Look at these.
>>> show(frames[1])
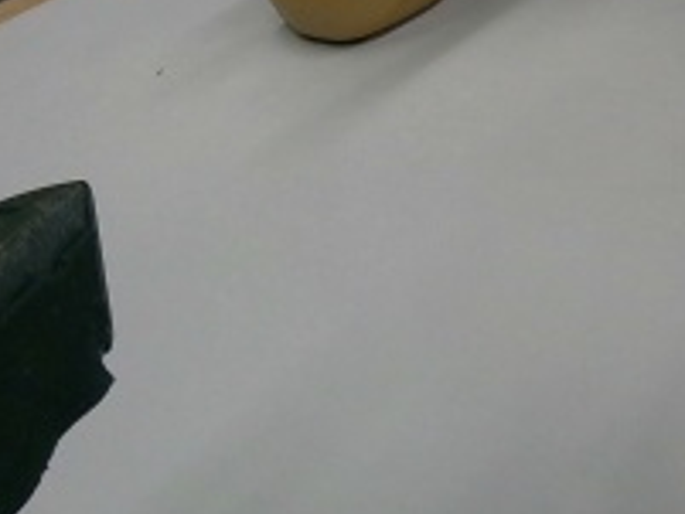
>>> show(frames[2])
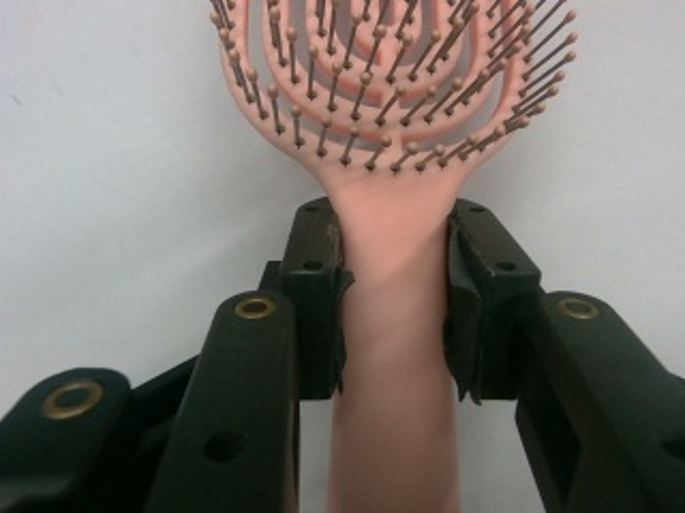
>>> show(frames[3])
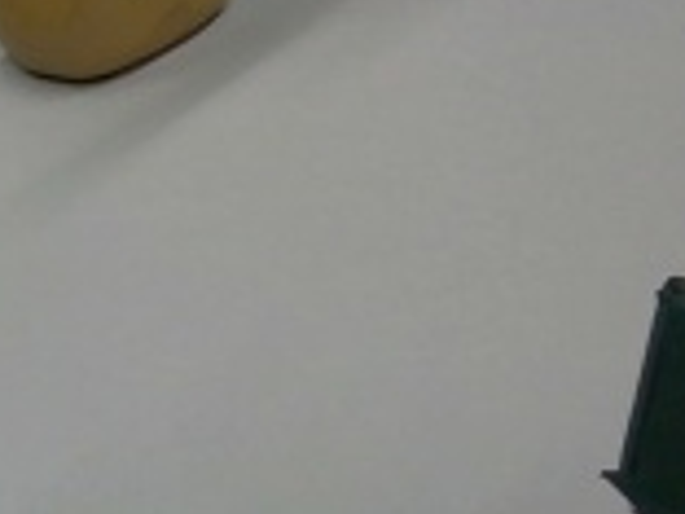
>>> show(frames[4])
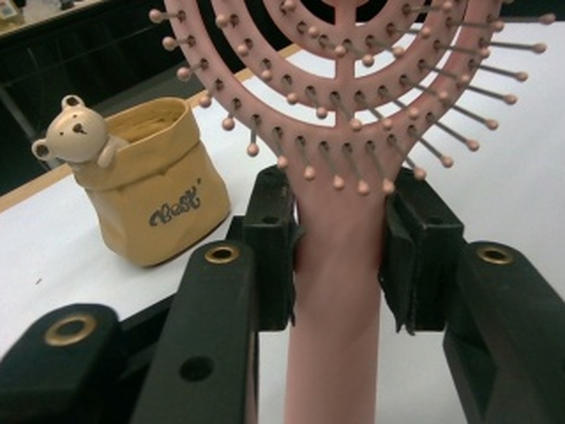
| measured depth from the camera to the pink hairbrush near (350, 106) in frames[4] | 88 mm |
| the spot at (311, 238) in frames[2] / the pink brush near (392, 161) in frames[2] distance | 23 mm |
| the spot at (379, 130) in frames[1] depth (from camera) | 262 mm |
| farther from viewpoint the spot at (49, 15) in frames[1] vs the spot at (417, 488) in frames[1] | The spot at (49, 15) in frames[1] |
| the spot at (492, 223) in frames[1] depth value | 215 mm |
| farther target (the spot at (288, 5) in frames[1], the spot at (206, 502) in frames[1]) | The spot at (288, 5) in frames[1] |
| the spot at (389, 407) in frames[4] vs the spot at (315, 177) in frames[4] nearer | The spot at (315, 177) in frames[4] |
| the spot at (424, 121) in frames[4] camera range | 87 mm |
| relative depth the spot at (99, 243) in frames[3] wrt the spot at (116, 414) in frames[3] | 48 mm |
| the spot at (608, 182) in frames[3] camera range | 247 mm |
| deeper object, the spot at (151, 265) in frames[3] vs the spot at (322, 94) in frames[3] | The spot at (322, 94) in frames[3] |
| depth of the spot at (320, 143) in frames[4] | 89 mm |
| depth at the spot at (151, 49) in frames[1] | 355 mm |
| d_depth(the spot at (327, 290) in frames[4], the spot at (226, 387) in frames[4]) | 44 mm |
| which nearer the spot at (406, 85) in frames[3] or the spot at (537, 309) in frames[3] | The spot at (537, 309) in frames[3] |
